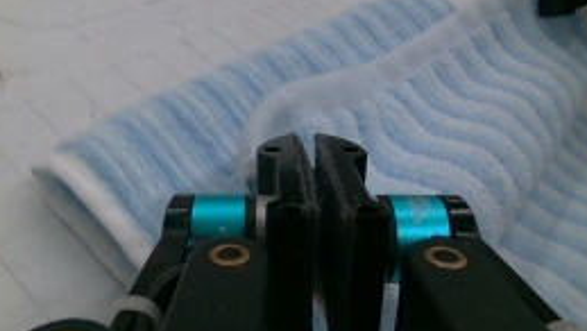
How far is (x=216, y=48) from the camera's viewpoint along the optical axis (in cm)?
23.2

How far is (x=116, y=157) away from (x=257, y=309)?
0.109 meters

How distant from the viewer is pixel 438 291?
66mm

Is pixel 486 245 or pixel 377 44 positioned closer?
pixel 486 245

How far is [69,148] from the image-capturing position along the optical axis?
6.01 inches

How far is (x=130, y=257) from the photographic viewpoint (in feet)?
0.428

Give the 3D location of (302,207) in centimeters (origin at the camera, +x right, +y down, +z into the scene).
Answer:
(0.1, 0.7, 8.4)

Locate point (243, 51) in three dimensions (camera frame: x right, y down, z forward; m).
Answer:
(-0.025, -0.056, 0.238)

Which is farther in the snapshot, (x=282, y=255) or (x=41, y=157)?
(x=41, y=157)

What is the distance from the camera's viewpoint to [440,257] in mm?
75

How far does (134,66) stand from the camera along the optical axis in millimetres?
203

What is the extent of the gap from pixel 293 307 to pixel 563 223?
0.179 m

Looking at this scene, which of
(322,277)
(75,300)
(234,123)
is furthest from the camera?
(234,123)

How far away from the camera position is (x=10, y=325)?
119 millimetres

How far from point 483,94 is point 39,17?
0.664 ft

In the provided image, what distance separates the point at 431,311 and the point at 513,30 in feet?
0.746

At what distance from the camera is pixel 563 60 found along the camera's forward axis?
0.857ft

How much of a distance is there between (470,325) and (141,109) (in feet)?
0.471

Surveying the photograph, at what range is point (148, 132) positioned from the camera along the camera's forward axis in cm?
16.8

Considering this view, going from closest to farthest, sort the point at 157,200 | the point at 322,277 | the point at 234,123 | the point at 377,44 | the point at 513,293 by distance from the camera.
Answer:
the point at 513,293, the point at 322,277, the point at 157,200, the point at 234,123, the point at 377,44

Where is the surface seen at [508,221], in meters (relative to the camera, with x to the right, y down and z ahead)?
(0.084, 0.022, 0.200)

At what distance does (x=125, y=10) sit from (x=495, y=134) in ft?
0.585

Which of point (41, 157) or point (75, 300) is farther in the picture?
point (41, 157)
